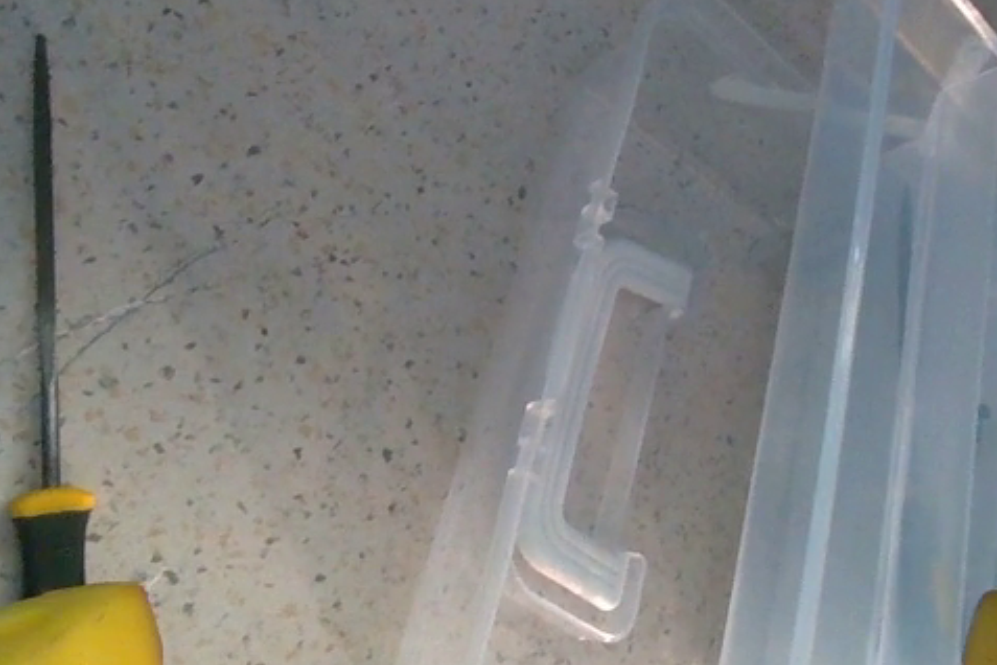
- Are both of these false from the camera's view: 'the screwdriver at pixel (x=49, y=513) is right of the gripper' and 'the gripper is left of the screwdriver at pixel (x=49, y=513)'?
= yes
- Tap the screwdriver at pixel (x=49, y=513) on its left side, camera view. Does the screwdriver at pixel (x=49, y=513) end up closer or farther, relative to the moulded carrying handle at pixel (x=600, y=574)?
= closer
- Which side of the moulded carrying handle at pixel (x=600, y=574), right or left from the camera's view, is nearer to the dark metal shaft at pixel (x=42, y=187) for a hand to reach in?
= left
- Should the gripper head left in the camera's view if it wants to get sideways closer to the dark metal shaft at pixel (x=42, y=187)?
= yes
